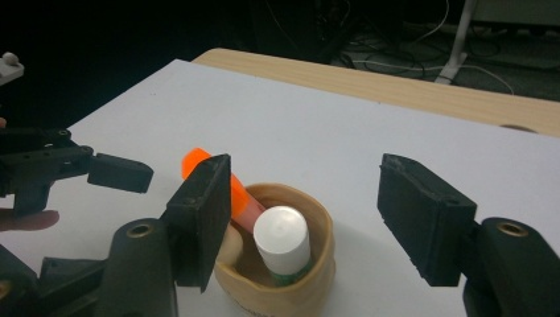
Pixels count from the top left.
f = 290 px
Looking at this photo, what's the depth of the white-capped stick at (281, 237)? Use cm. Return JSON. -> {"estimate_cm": 13.0}
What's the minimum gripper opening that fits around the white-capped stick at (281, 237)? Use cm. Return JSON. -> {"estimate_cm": 2.4}
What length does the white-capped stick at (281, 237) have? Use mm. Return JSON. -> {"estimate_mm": 34}
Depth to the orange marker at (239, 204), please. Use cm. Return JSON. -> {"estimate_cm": 16.0}
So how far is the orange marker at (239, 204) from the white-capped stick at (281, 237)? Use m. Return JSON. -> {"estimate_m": 0.039}
